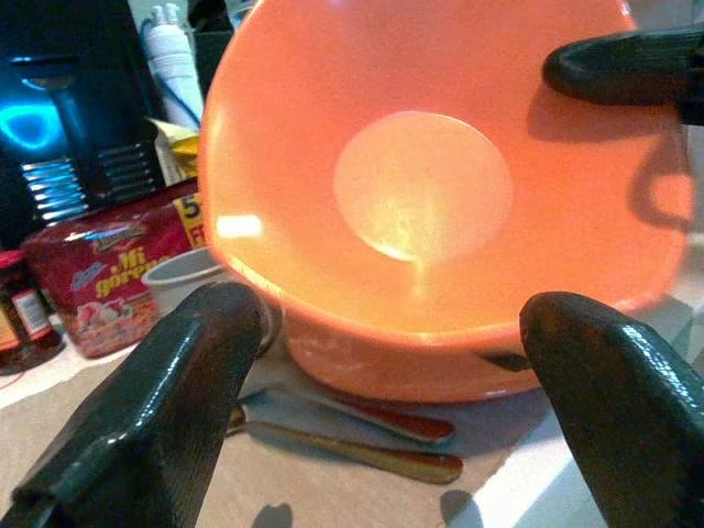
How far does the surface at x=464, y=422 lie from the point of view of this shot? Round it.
About 23 centimeters.

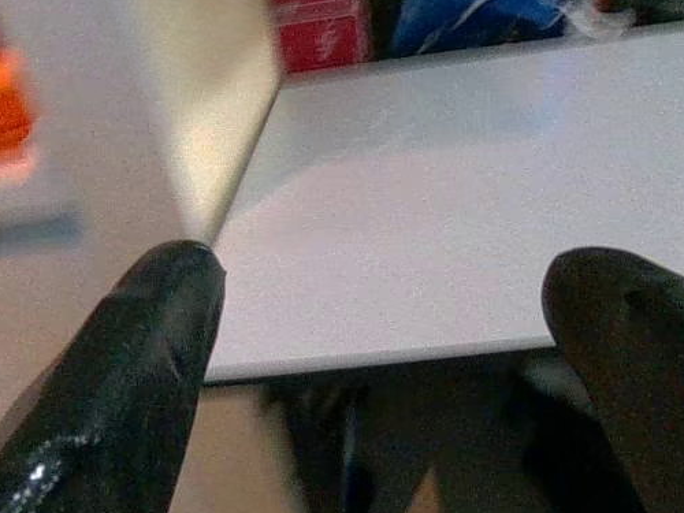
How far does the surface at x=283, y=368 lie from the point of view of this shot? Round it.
About 28 centimeters.

